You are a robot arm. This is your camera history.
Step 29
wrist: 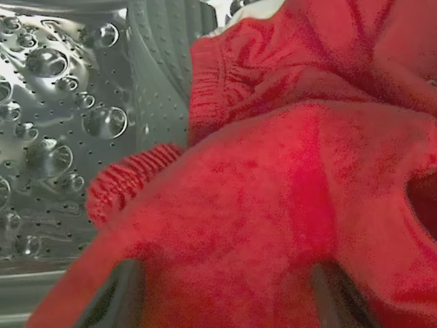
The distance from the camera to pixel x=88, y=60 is 308 millimeters.
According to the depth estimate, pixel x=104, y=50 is 311 millimeters from the camera.
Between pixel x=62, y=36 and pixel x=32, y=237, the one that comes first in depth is pixel x=32, y=237.
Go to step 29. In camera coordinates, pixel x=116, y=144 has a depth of 278 millimeters.
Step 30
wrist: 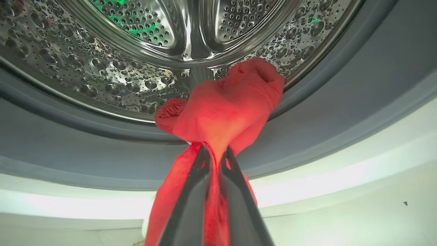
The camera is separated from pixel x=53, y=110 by 164 millimeters.
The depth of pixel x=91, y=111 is 192 millimeters.
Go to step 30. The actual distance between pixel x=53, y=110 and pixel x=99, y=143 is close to 56 millimeters.
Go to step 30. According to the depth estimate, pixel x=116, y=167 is 171 millimeters from the camera.
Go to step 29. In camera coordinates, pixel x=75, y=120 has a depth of 285 millimeters.
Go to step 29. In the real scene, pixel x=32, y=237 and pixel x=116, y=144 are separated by 77 millimeters, point to point.
